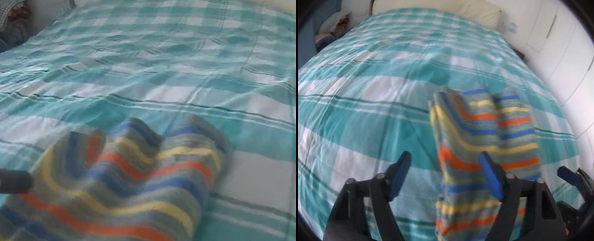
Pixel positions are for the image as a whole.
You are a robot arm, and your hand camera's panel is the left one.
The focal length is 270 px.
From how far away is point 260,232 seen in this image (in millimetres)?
196

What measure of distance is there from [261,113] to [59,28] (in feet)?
4.876

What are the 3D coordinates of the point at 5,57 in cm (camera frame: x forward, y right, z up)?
(120.2, -69.2, 35.2)

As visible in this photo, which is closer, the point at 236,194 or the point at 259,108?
the point at 236,194

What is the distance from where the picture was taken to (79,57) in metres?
0.862

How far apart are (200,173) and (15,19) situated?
7.515 ft

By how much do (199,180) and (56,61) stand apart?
0.767 m

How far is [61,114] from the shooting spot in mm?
430

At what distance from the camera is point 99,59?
30.94 inches

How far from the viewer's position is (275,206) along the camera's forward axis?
0.216m

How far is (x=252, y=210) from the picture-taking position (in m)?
0.217

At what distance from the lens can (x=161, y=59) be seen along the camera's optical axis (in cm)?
73.5

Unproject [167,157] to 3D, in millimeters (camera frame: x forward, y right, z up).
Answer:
(258, 18, -35)

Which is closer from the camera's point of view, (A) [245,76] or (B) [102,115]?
(B) [102,115]

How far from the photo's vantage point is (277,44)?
0.891 meters

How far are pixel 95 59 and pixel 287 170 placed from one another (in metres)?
0.666

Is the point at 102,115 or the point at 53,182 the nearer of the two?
the point at 53,182

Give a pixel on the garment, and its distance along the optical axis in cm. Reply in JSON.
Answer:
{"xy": [105, 230], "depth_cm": 18.9}
